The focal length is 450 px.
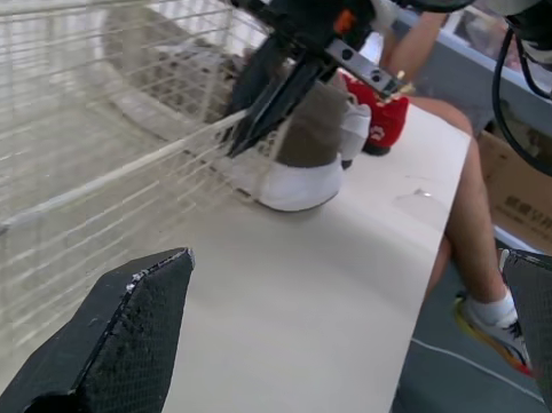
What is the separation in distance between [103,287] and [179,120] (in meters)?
0.344

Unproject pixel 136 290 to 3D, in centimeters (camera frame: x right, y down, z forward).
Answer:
(-2.2, 1.3, 7.3)

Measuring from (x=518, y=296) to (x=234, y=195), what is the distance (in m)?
0.319

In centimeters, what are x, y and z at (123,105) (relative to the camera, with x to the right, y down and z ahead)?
(-13.6, -9.0, 41.9)

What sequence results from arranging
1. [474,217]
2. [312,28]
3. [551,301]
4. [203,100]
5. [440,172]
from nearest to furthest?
[551,301] → [312,28] → [203,100] → [440,172] → [474,217]

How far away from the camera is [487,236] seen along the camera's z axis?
872mm

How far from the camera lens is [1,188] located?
31.5cm

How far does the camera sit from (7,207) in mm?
303

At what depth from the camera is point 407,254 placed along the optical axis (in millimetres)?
413

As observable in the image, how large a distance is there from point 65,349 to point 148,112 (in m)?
0.371

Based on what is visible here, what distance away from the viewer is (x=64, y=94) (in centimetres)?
42.6

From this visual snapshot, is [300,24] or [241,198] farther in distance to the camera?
[241,198]

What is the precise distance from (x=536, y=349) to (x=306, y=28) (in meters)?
0.215

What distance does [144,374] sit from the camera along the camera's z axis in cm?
7.4

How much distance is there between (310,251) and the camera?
37.3 centimetres

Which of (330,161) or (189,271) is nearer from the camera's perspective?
(189,271)

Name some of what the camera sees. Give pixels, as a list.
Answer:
- basket [55, 128]

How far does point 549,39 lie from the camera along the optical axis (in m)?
0.293
